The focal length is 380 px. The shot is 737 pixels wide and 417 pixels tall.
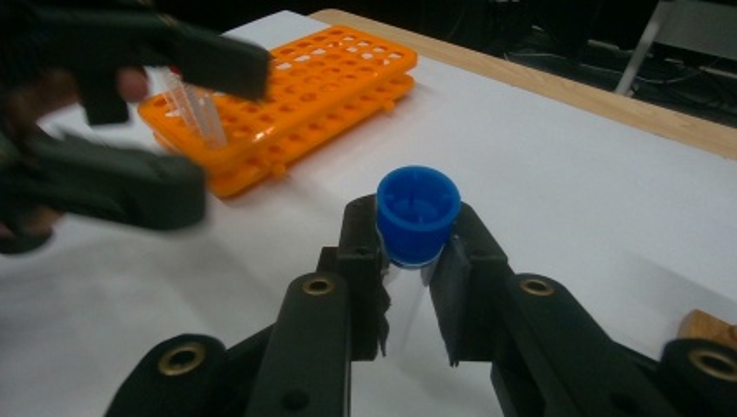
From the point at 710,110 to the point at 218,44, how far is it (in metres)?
1.946

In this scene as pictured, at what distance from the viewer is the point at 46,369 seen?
214 mm

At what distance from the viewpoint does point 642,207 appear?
28.7cm

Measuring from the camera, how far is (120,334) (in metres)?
0.227

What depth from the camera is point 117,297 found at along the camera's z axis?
24.5 cm

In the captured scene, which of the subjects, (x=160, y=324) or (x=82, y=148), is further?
(x=160, y=324)

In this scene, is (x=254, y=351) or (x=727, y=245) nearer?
(x=254, y=351)

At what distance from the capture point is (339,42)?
0.404m

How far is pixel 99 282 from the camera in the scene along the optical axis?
0.253 m

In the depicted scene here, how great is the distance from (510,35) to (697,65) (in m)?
0.808

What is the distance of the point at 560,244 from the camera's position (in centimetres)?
26.5

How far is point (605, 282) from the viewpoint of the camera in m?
0.243

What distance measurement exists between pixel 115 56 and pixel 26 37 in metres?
0.026

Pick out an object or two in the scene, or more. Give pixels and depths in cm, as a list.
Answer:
- orange tube rack (322, 82): 34.3 cm
- blue cap (418, 207): 8.8 cm

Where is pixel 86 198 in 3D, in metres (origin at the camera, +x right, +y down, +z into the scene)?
(-0.070, -0.002, 0.093)

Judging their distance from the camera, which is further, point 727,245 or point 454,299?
point 727,245

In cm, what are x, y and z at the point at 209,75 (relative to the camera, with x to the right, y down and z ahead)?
(-7.1, -6.0, 16.9)

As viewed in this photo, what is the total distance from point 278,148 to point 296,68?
0.311ft
